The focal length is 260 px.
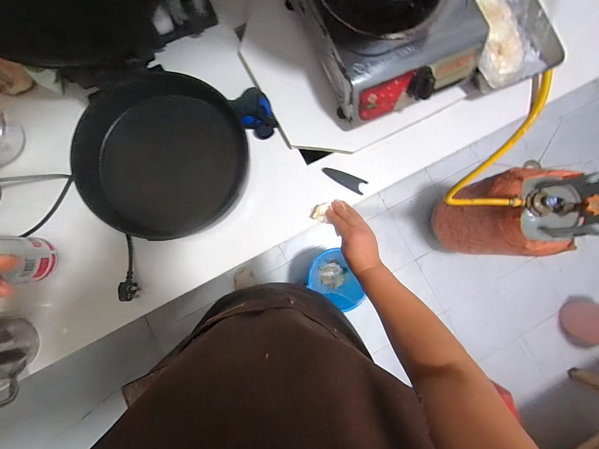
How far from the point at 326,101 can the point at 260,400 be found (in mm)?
538

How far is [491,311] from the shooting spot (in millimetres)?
1430

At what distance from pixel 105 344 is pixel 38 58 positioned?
0.722 m

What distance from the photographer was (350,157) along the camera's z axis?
22.23 inches

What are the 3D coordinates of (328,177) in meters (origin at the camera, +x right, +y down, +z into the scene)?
(0.063, -0.102, 0.565)

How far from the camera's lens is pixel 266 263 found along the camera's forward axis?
51.85 inches

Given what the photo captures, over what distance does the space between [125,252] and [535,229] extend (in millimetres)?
1176

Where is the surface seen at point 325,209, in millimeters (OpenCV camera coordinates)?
(55, -32, 548)

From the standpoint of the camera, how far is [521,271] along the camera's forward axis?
1.370 meters

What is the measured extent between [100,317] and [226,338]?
1.169ft

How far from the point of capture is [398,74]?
19.03 inches

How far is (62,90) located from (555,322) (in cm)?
217.3

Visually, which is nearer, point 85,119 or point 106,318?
point 85,119

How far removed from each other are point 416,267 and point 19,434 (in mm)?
1513

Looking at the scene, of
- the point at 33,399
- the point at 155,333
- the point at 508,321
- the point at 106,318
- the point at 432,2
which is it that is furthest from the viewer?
the point at 508,321

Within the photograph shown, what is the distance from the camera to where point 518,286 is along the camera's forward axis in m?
1.360

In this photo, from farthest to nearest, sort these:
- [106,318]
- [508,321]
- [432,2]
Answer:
1. [508,321]
2. [106,318]
3. [432,2]

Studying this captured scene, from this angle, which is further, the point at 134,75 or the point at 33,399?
the point at 33,399

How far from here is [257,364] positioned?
0.281 metres

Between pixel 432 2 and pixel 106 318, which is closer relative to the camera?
pixel 432 2

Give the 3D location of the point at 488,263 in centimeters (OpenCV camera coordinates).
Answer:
(103.1, 21.2, 143.6)

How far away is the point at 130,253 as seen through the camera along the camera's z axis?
0.521m

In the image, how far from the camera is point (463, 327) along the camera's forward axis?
1.519 meters
